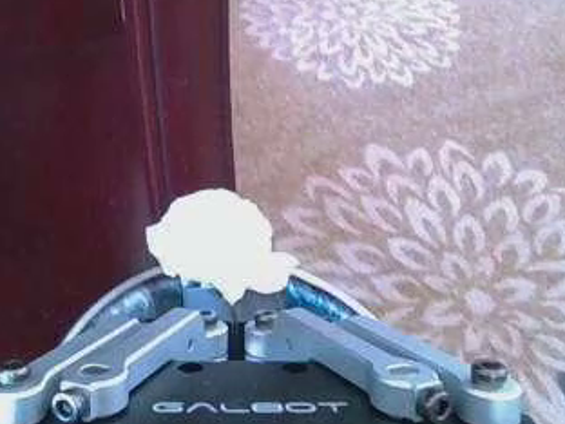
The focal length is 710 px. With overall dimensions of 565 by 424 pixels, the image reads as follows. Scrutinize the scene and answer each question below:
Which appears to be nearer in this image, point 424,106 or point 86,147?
point 86,147

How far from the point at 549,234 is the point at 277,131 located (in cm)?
33.0

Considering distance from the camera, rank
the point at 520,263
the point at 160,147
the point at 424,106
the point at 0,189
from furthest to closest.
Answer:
the point at 424,106 > the point at 520,263 > the point at 0,189 > the point at 160,147

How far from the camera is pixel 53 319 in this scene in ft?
2.052

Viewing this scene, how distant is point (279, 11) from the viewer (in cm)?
104.2

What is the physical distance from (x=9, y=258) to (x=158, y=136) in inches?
9.37

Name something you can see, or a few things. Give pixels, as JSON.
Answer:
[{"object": "crumpled white paper ball", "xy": [212, 234]}]

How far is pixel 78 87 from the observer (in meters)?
0.755

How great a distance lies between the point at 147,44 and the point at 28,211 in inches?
11.61

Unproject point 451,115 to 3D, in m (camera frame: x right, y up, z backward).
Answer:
(0.216, 0.127, -0.940)

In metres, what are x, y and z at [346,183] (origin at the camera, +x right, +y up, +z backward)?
(0.074, 0.034, -0.849)

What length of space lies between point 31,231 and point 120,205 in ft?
0.297

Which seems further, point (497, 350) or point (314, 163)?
point (314, 163)

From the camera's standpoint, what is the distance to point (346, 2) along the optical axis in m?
1.069

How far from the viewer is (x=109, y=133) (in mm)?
753

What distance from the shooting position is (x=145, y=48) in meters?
0.464

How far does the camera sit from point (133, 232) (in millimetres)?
688

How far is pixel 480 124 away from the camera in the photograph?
3.072 ft
